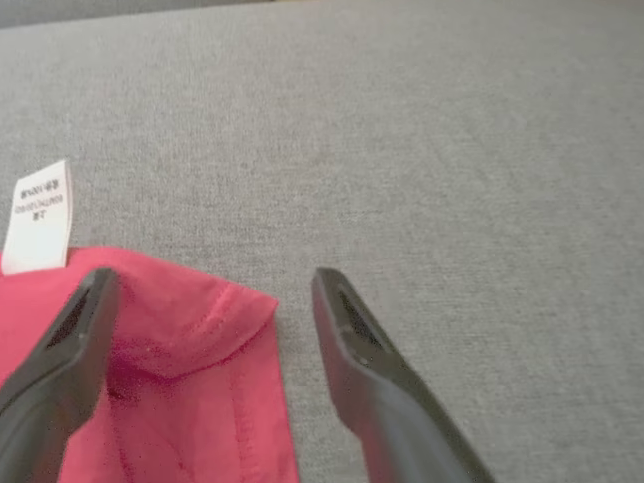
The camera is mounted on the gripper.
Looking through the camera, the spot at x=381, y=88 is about 258 mm away.
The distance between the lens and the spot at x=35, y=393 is 70 mm.
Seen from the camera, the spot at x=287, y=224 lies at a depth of 194 mm.
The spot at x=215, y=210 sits 194 mm from the camera.
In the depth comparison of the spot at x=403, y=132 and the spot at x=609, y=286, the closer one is the spot at x=609, y=286.
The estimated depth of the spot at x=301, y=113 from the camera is 238 mm.
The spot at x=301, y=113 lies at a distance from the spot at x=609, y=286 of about 139 mm.
